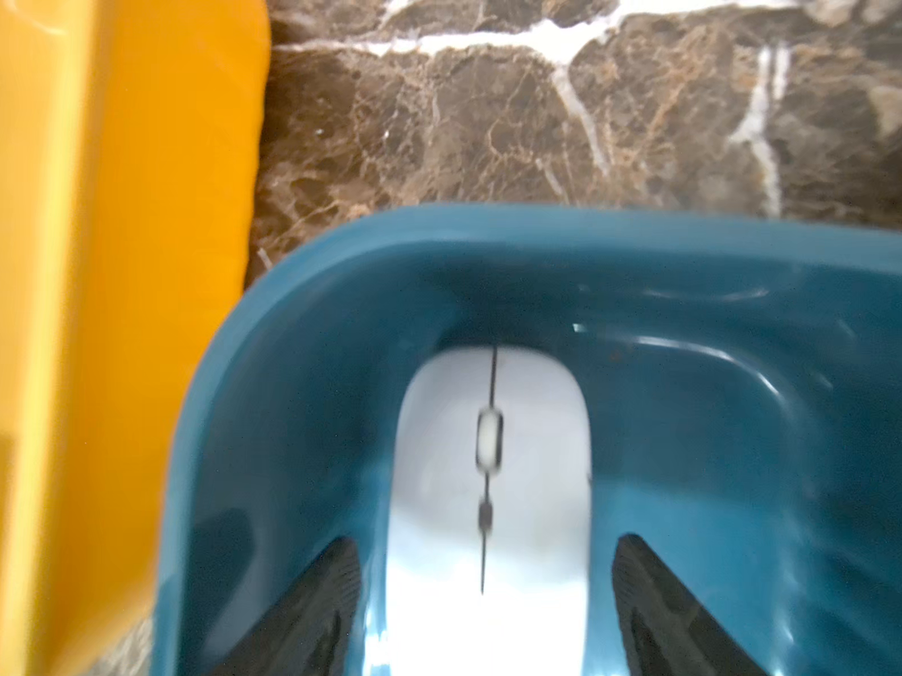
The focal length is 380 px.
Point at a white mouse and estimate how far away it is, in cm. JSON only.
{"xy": [508, 631], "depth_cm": 9.6}
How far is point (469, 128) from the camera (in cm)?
12.8
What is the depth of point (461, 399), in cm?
10.6
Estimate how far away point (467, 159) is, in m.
0.129
